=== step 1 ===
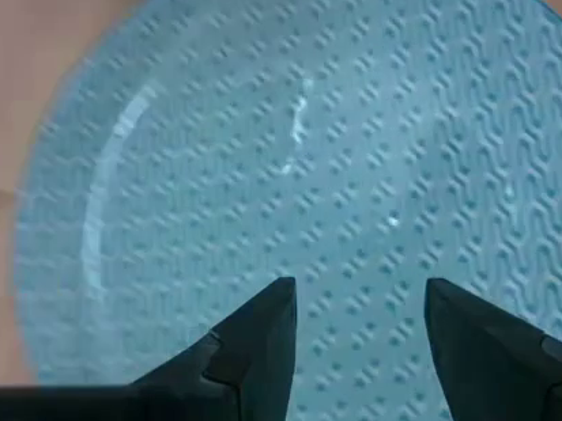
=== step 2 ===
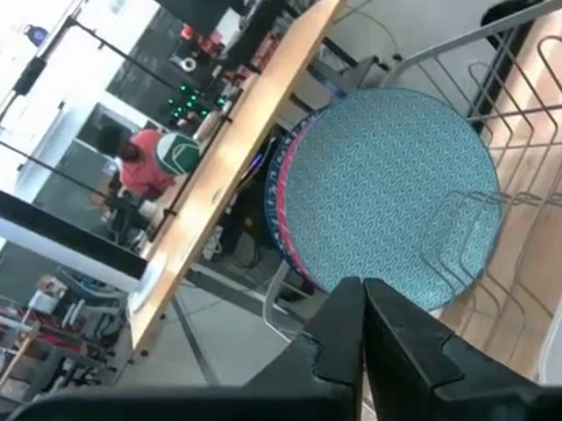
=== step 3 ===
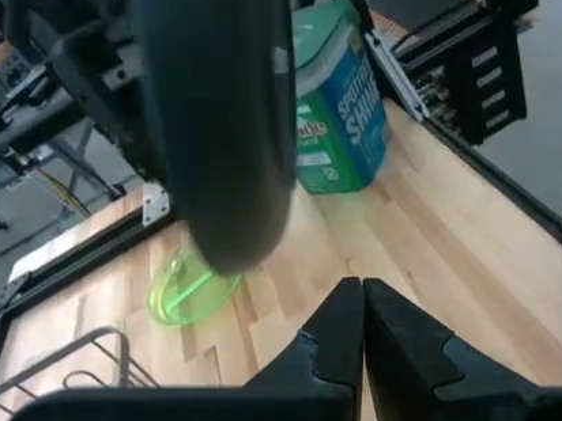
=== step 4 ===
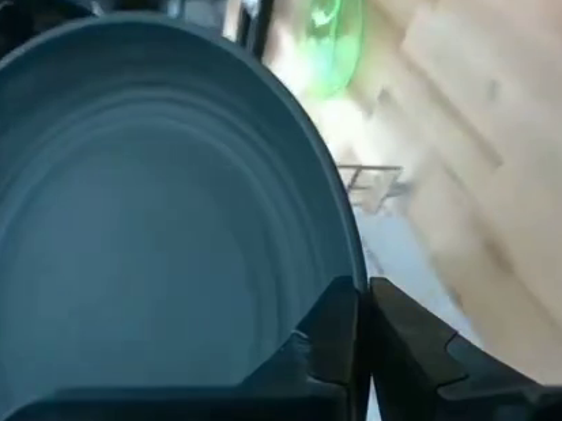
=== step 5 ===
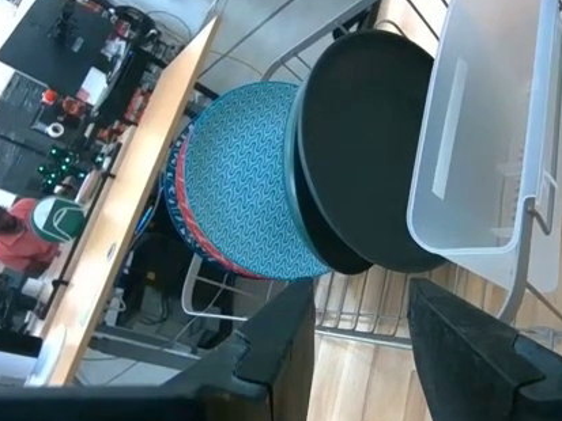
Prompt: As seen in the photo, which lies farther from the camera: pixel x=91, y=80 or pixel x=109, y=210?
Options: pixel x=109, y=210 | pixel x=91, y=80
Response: pixel x=91, y=80

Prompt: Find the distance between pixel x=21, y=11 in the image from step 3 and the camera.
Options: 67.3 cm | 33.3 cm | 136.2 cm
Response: 33.3 cm

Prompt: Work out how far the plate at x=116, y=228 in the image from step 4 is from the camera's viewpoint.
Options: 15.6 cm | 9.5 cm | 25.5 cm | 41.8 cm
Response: 15.6 cm

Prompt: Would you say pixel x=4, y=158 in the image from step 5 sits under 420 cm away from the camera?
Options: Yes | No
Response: Yes

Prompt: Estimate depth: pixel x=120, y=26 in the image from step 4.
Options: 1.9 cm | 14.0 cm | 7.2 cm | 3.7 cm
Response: 14.0 cm

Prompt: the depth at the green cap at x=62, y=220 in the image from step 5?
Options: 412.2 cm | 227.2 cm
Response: 227.2 cm

